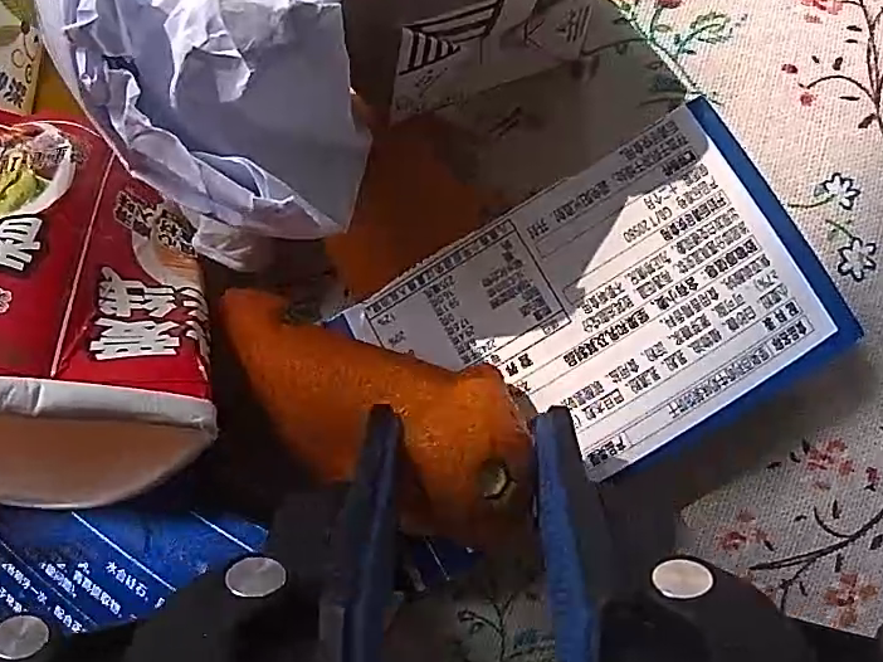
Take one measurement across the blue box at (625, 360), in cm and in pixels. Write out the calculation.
Real size ≈ 5.4 cm
Edge pixels: (528, 200), (678, 447)
Size in the image = sqrt((678 - 528)^2 + (447 - 200)^2) = 289 px
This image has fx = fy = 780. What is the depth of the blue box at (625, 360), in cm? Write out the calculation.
Depth = focal length * real size / size in the image = 780 * 5.4 / 289 = 14.6 cm
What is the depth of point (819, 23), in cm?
16.5
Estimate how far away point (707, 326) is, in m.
0.136
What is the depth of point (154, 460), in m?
0.118
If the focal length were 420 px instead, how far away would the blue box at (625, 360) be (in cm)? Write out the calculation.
Depth = focal length * real size / size in the image = 420 * 5.4 / 289 = 7.8 cm
